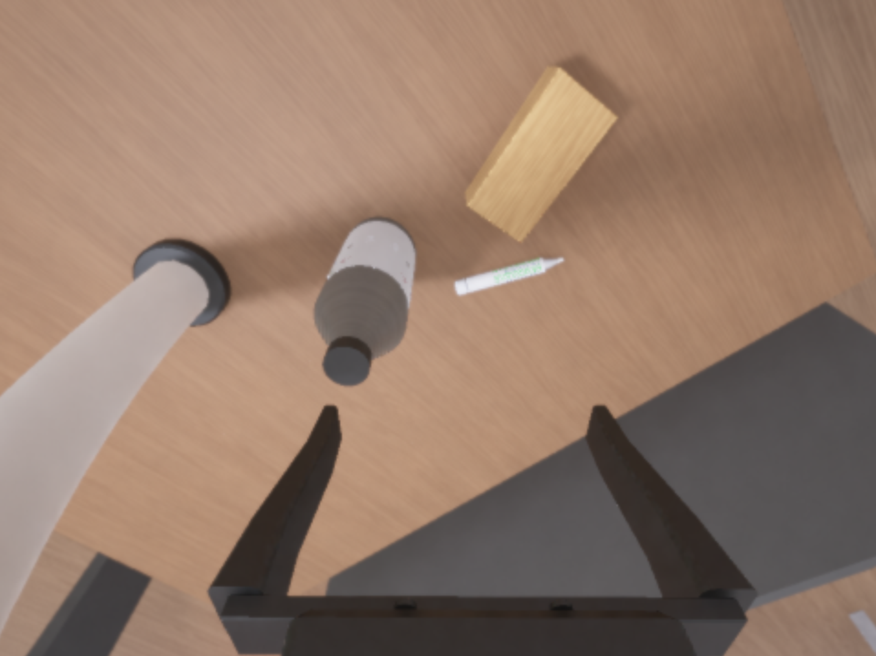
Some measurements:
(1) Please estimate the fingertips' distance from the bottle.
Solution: Something like 6.6 in.
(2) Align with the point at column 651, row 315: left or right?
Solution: Right for the point at column 651, row 315.
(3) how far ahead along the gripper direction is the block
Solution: Approximately 10.5 in.
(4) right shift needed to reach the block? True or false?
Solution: True
